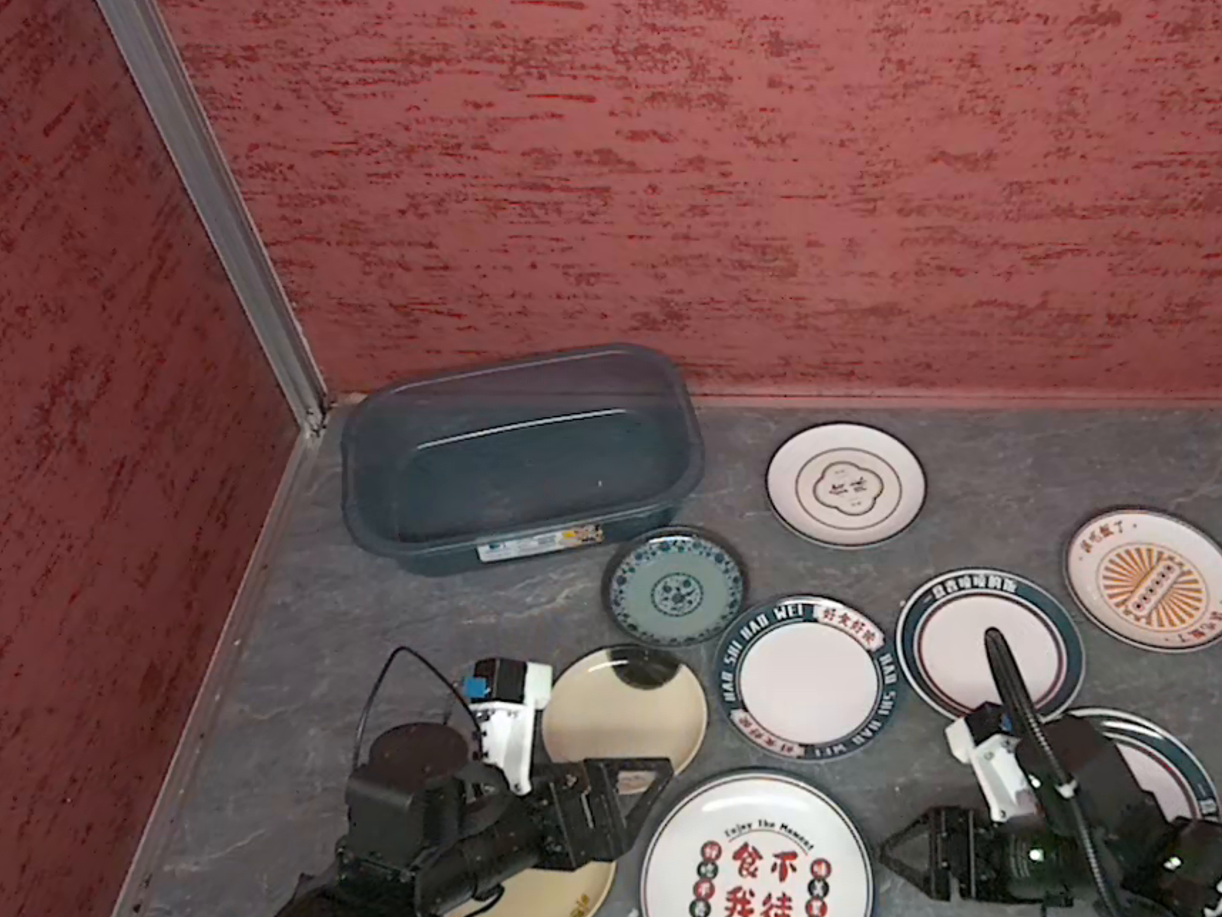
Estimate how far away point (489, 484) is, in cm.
117.1
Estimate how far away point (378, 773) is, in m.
0.597
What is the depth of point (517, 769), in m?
0.700
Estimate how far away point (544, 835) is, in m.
0.693
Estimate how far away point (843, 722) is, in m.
0.965
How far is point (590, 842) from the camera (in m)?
0.694
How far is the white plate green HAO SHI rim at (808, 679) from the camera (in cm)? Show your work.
Physical size ≈ 18.4 cm
Opposite edges: (712, 679), (903, 679)
Apparent size = 903 - 712 = 191 px
Focal length ≈ 1030 px
Distance = focal length · physical size / apparent size = 1030 · 18.4 / 191 = 99.2 cm
